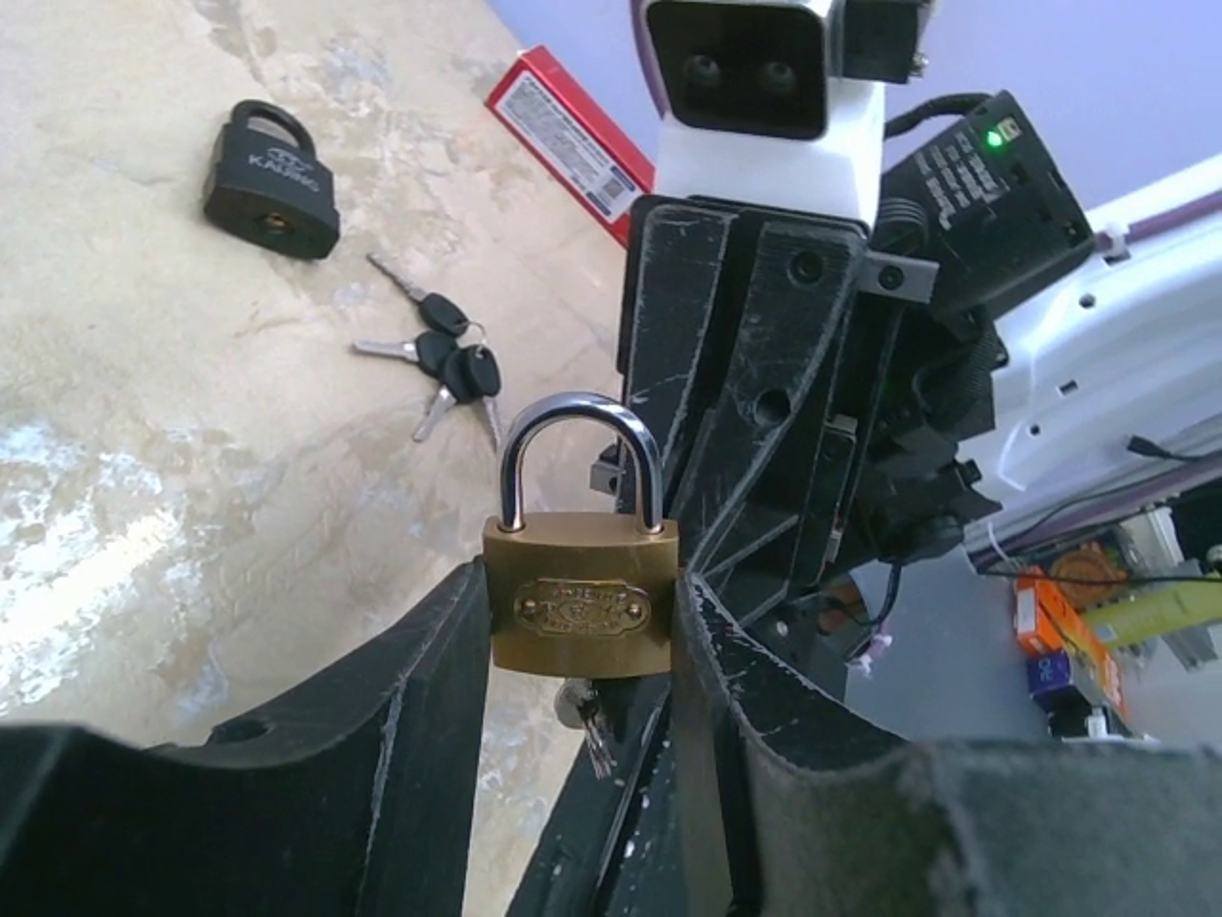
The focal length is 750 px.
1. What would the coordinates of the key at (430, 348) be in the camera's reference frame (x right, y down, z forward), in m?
(-0.100, -0.060, 0.387)
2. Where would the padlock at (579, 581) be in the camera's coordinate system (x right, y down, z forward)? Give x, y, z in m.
(-0.008, 0.022, 0.138)
